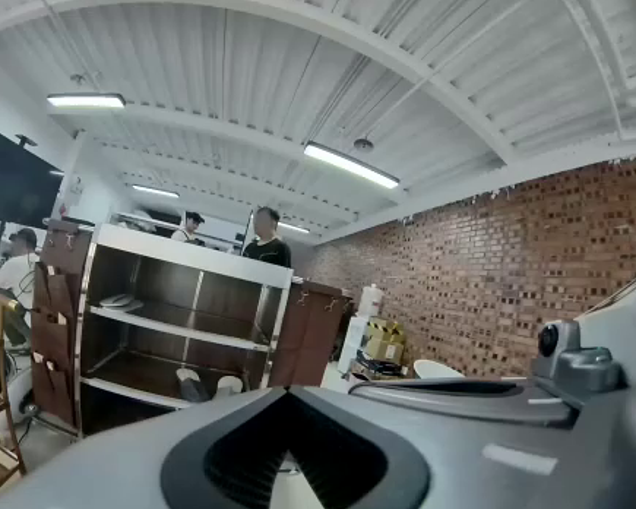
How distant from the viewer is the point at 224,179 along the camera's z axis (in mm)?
4000

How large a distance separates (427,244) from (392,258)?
656 mm

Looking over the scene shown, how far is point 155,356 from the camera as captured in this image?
90.0cm

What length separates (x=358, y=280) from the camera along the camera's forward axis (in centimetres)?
401.3

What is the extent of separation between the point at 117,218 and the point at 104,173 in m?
1.050

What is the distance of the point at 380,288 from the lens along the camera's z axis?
11.145 feet

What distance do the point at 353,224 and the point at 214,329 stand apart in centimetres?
434.5

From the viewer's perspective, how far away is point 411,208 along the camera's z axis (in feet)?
10.769

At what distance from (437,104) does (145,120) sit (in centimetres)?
339.5

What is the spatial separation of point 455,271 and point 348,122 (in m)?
1.993

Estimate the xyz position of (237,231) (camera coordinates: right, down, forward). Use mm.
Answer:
(-1944, -588, 5152)

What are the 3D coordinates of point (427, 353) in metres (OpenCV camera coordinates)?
(1.266, 1.067, 2.248)

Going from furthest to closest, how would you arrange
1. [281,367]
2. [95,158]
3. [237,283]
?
1. [95,158]
2. [237,283]
3. [281,367]

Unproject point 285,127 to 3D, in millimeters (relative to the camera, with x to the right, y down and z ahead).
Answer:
(-357, -1587, 2584)

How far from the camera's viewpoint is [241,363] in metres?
1.090

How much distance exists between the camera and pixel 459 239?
2378 millimetres

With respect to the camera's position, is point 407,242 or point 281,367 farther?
point 407,242

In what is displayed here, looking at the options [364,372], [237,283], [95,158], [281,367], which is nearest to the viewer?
[281,367]

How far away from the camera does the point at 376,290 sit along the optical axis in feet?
10.709

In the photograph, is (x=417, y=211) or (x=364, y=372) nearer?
(x=364, y=372)

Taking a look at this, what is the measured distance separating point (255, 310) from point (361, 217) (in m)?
3.839

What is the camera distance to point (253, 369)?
2.948 feet

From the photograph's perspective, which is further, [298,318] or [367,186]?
[367,186]
